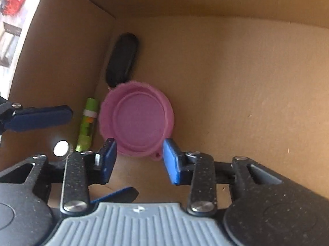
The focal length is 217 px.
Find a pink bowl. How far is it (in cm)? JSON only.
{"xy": [136, 119], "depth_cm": 23.3}
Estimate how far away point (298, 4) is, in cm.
13.9
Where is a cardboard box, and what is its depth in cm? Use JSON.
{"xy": [266, 90], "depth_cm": 17.9}
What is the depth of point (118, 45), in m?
0.26
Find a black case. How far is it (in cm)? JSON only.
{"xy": [122, 59], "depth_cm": 25.7}
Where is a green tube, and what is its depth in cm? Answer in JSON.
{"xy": [87, 124], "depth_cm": 26.0}
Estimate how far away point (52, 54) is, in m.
0.21
